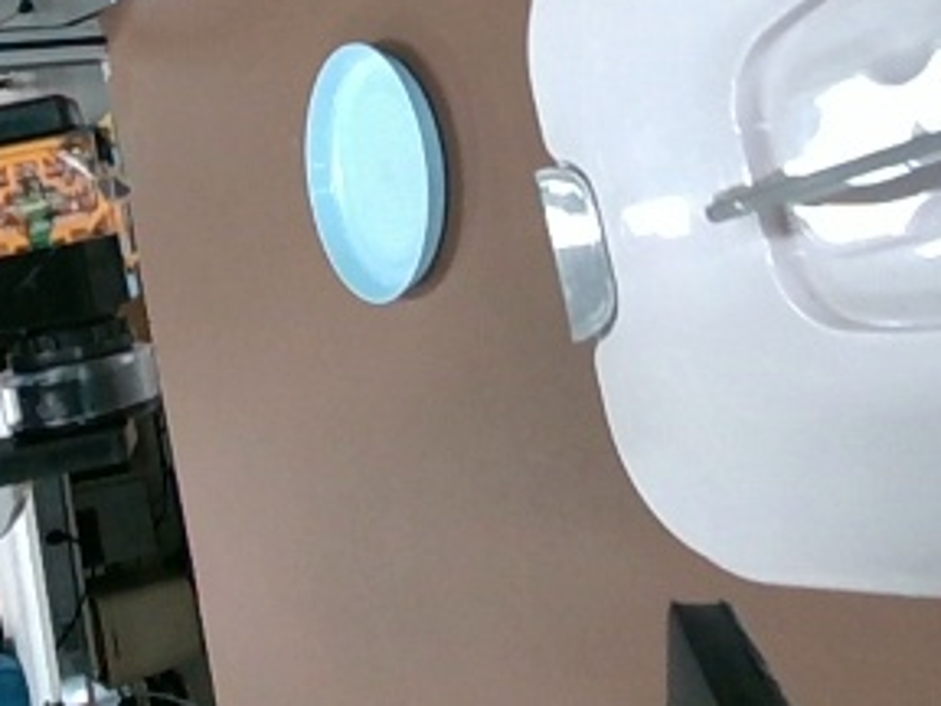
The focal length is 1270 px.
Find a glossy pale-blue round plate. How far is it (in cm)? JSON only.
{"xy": [374, 138], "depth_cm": 90.5}
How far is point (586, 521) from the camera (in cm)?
73.7
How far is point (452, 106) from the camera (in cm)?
82.8
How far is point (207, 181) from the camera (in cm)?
124.6
